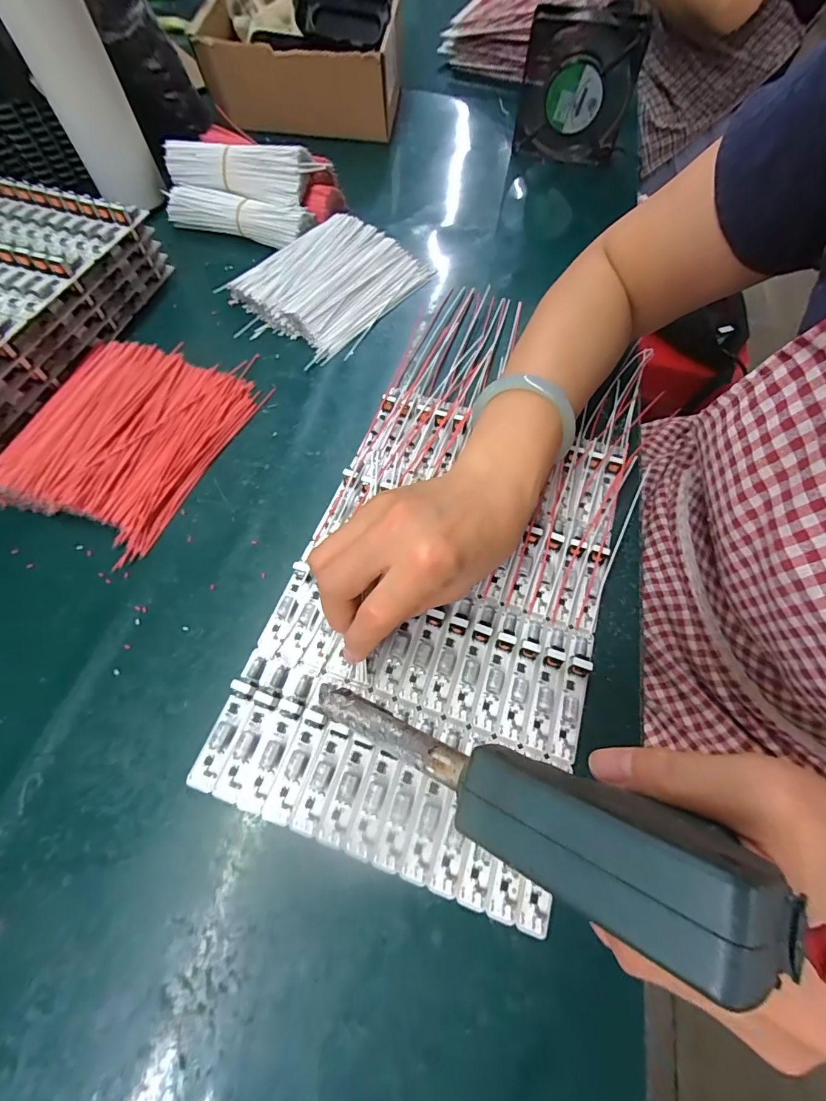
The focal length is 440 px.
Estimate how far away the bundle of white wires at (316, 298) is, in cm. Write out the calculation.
Edges: (225, 289), (433, 270)
Actual span ≈ 19.8 cm
Span in the image = √((433 − 225)² + (289 − 270)²) = 209 px
Distance = focal length × actual span / span in the image = 440 × 19.8 / 209 = 41.7 cm
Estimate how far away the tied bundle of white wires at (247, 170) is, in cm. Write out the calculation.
Edges: (165, 160), (332, 166)
Actual span ≈ 16.6 cm
Span in the image = √((332 − 165)² + (166 − 160)²) = 167 px
Distance = focal length × actual span / span in the image = 440 × 16.6 / 167 = 43.7 cm
